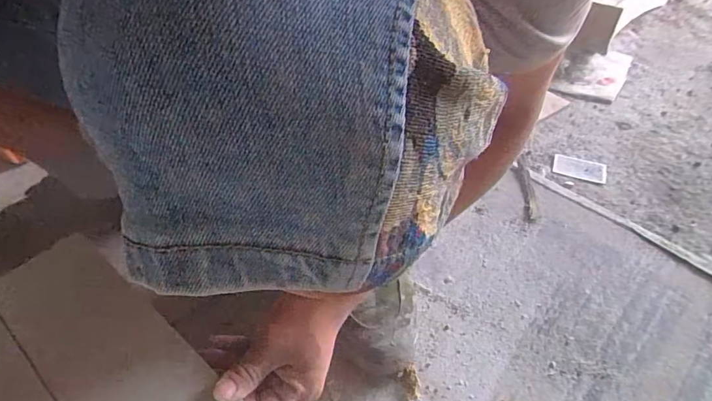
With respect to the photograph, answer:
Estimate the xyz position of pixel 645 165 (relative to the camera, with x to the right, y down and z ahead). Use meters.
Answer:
(0.501, -0.061, 0.770)

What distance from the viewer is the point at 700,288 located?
1.708 ft

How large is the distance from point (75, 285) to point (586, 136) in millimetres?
837

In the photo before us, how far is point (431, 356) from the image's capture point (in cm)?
48.4

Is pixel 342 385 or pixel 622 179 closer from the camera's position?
pixel 342 385

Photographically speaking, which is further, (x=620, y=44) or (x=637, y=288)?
(x=620, y=44)

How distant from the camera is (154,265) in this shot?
12.3 centimetres

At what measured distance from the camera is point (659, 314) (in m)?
0.485

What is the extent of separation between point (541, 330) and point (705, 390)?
0.153 meters

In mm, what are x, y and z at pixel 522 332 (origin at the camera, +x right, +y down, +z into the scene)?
(185, 147, 496)

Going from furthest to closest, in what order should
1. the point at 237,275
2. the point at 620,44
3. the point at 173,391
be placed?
the point at 620,44, the point at 173,391, the point at 237,275

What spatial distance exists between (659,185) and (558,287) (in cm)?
34.4

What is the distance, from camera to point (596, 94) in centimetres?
92.3

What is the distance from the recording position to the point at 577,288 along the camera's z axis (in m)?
0.526

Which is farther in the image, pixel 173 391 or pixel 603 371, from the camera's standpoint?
pixel 603 371

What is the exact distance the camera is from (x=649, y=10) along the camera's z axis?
47.88 inches

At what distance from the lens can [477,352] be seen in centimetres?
48.2

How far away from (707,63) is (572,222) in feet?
2.314

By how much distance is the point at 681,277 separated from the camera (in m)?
0.526

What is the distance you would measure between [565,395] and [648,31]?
41.85 inches

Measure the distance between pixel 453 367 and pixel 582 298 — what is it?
0.176m

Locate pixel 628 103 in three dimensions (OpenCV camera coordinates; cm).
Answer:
(55.9, -19.9, 91.2)

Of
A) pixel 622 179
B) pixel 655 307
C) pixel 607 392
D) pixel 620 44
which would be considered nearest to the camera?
pixel 607 392
